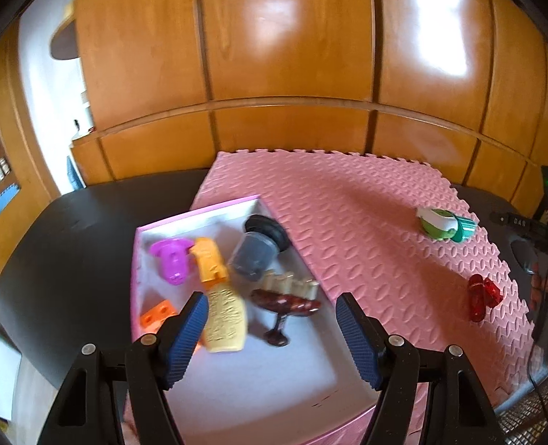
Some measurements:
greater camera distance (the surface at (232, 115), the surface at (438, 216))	surface at (232, 115)
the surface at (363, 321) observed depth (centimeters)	8.3
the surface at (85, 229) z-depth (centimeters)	38.8
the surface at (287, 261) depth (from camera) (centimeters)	25.5
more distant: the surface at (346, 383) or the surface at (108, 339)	surface at (108, 339)
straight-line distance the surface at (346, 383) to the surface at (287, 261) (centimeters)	15.0
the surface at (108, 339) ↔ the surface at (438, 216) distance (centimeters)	49.3
